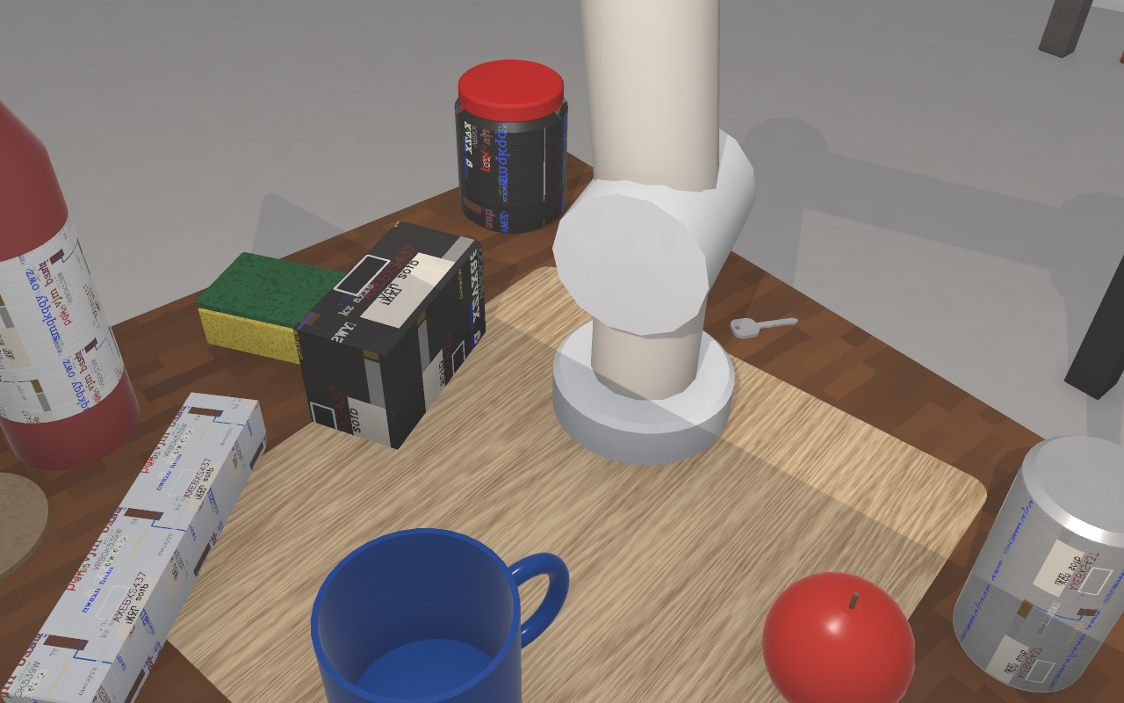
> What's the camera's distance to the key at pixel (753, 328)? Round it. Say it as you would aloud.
Twenty-eight inches.
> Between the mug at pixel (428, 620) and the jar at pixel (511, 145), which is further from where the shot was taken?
The jar.
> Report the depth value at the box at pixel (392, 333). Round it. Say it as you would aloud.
Twenty-two inches.
